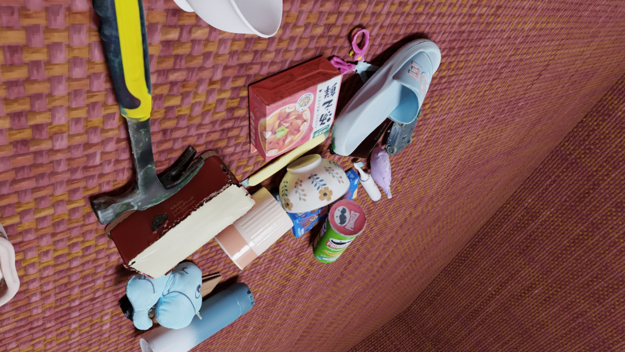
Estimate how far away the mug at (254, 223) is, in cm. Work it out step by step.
Edge pixels: (225, 252), (280, 204)
Real size across the line of sight ≈ 11.2 cm
Size in pixels = √((280 − 225)² + (252 − 204)²) = 73 px
Focal length ≈ 450 px
Distance = focal length × real size / size in pixels = 450 × 11.2 / 73 = 69.0 cm
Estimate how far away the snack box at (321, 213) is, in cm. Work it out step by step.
Edge pixels: (291, 228), (359, 180)
Real size across the line of sight ≈ 16.3 cm
Size in pixels = √((359 − 291)² + (228 − 180)²) = 83 px
Distance = focal length × real size / size in pixels = 450 × 16.3 / 83 = 88.4 cm
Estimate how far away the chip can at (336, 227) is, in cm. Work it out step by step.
Edge pixels: (354, 201), (323, 262)
Real size across the line of sight ≈ 14.2 cm
Size in pixels = √((354 − 323)² + (262 − 201)²) = 68 px
Distance = focal length × real size / size in pixels = 450 × 14.2 / 68 = 94.0 cm
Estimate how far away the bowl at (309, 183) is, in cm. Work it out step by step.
Edge pixels: (279, 184), (349, 184)
Real size across the line of sight ≈ 11.0 cm
Size in pixels = 349 − 279 = 70 px
Distance = focal length × real size / size in pixels = 450 × 11.0 / 70 = 70.7 cm
